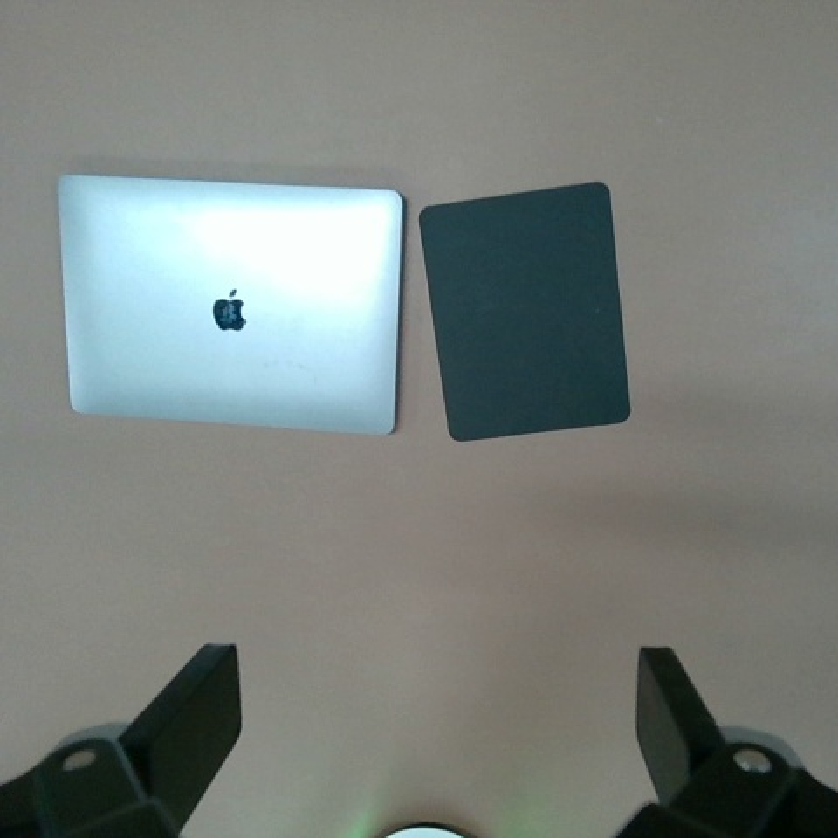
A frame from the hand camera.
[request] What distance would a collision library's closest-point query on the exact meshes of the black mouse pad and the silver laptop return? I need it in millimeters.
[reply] 15 mm.
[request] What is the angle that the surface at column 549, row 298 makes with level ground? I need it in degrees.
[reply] 0°.
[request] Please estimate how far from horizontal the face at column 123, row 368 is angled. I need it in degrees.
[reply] 3°.
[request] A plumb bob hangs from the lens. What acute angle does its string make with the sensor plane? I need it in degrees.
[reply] 77°.
